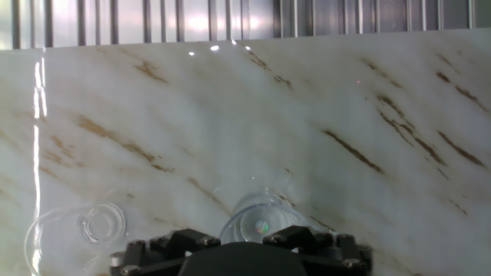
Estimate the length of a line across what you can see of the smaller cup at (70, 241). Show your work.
True span: about 12.2 cm
Edges: (24, 246), (124, 236)
Span in the image = sqrt((124 - 24)^2 + (246 - 236)^2) = 100 px
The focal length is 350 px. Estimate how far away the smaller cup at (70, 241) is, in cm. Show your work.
Distance from the camera = focal length * true span / span in the image = 350 * 12.2 / 100 = 42.7 cm
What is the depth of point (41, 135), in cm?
42.3
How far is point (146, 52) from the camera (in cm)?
42.5
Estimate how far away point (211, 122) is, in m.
0.43
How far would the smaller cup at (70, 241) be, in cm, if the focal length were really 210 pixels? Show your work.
Distance from the camera = focal length * true span / span in the image = 210 * 12.2 / 100 = 25.6 cm
